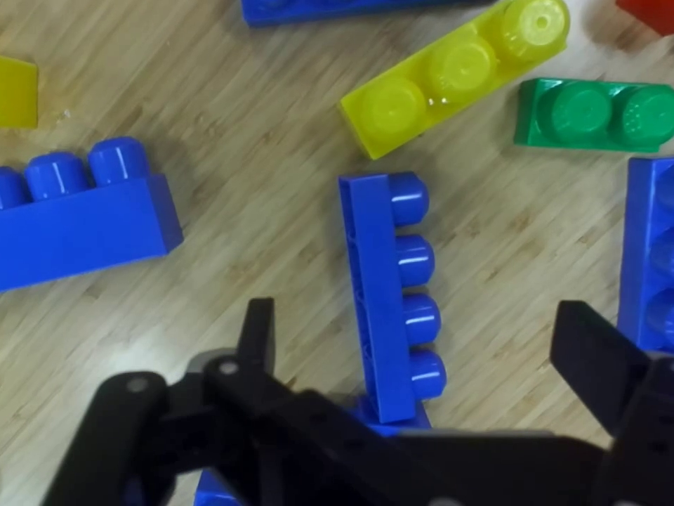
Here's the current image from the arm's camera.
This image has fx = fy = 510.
Does the camera see the yellow brick located at 455,78 from a shorter distance than the blue brick located at 383,287? Yes or no?
Yes
From where this photo was taken, how far away is the spot at 251,46?
24.8cm
Tell me the distance from the viewpoint to the spot at 274,70.
25.0cm
What's the range from the camera to the spot at 72,271?
23.8cm
